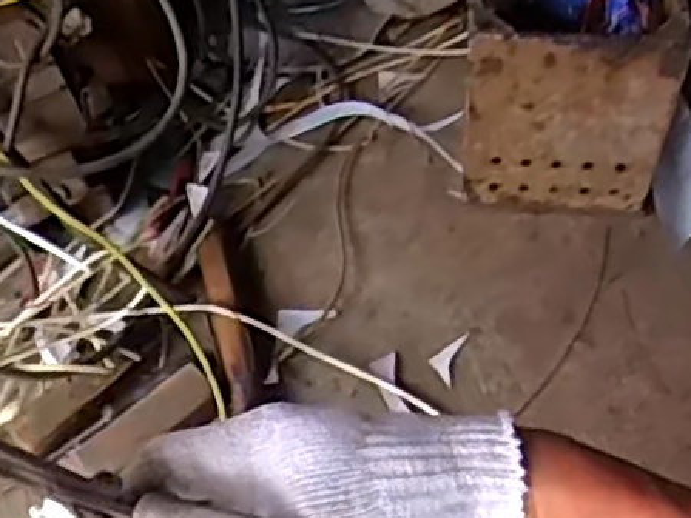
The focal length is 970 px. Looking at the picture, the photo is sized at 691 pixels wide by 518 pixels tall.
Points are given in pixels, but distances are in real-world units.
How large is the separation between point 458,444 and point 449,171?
747 mm

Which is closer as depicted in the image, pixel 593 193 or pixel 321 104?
pixel 593 193

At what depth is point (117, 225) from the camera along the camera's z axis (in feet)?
3.37

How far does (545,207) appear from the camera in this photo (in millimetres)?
994

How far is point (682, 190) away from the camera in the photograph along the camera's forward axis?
989 millimetres

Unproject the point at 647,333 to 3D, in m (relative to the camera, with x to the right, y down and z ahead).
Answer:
(0.287, 0.071, 0.908)

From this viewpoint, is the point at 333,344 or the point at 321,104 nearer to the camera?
the point at 333,344

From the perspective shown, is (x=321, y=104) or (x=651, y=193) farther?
(x=321, y=104)

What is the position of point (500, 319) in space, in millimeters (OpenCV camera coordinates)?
(154, 61, 957)

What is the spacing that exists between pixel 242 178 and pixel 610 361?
42.7cm

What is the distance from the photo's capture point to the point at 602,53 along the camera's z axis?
807mm

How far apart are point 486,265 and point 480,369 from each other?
11.8 cm

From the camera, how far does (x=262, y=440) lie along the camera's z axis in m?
0.33

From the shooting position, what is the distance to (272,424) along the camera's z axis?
0.34m

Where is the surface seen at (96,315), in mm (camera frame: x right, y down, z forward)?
(-234, 54, 927)

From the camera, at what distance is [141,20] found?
3.514 ft

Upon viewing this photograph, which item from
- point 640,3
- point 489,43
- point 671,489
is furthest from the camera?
point 640,3

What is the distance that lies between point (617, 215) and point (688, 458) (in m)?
0.25

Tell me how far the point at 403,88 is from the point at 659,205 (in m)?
0.32

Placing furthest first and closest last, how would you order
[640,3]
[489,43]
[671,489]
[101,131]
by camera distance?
[101,131]
[640,3]
[489,43]
[671,489]

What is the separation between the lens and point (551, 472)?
0.31 metres

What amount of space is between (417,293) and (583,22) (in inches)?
12.04

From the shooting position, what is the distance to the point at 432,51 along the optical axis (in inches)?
43.56
